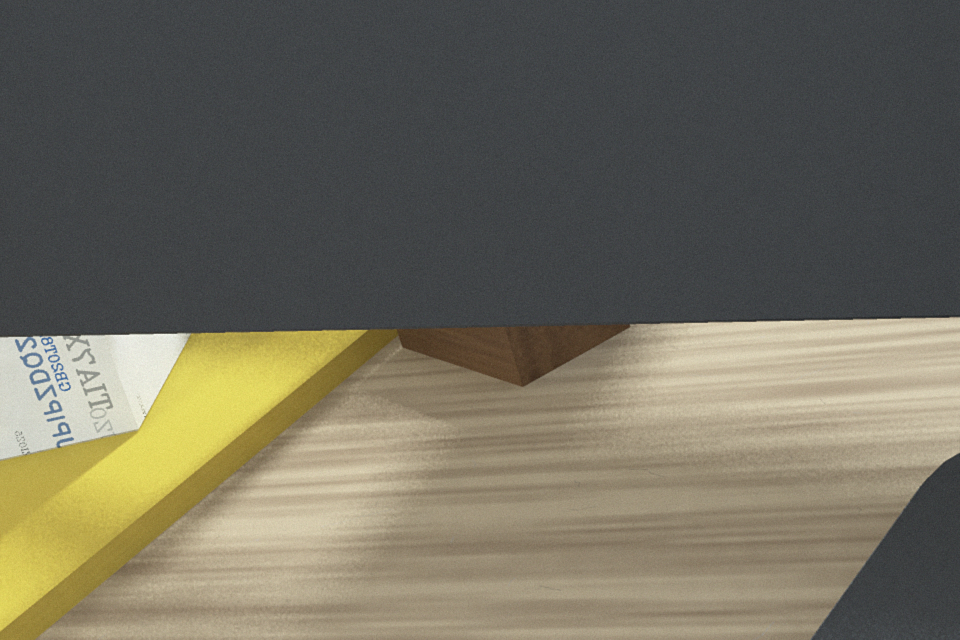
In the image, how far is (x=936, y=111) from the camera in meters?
0.34

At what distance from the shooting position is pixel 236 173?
16.86 inches

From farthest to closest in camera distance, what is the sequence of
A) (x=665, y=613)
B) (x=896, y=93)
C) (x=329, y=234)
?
(x=665, y=613) > (x=329, y=234) > (x=896, y=93)

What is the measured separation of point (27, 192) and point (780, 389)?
0.19 meters

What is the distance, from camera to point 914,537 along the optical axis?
0.44 m

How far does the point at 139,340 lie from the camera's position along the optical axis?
2.052 ft

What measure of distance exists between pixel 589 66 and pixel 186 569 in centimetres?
21.6

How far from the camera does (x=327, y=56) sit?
0.40 m

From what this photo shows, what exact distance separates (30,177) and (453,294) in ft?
0.34

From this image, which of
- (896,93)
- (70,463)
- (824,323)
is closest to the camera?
(896,93)

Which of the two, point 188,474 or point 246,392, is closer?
point 188,474

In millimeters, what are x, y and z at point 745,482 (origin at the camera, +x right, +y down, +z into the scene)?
(60, 37, 499)

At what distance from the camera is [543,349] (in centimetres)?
58.5

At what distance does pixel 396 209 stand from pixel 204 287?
56mm

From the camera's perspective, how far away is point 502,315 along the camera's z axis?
16.12 inches

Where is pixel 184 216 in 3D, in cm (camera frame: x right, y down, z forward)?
(-5.9, -2.1, 44.1)

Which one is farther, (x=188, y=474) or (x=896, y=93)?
(x=188, y=474)

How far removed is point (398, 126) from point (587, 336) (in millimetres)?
200

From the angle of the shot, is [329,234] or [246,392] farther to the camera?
[246,392]

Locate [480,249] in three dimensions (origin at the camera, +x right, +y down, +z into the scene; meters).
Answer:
(0.000, -0.013, 0.405)

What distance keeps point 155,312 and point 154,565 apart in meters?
0.11

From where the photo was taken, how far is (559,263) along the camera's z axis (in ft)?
1.30

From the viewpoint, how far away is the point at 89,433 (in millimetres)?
612
